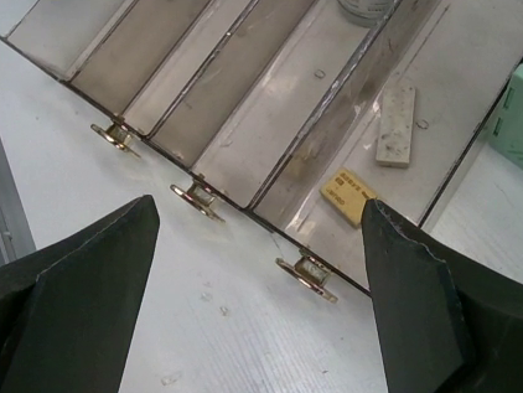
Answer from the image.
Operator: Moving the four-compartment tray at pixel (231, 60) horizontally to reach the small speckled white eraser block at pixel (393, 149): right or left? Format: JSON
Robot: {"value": "right"}
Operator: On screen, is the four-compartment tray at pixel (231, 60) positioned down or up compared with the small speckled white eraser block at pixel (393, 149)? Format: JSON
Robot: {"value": "up"}
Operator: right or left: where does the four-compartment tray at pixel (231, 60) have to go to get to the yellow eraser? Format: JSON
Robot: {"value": "right"}
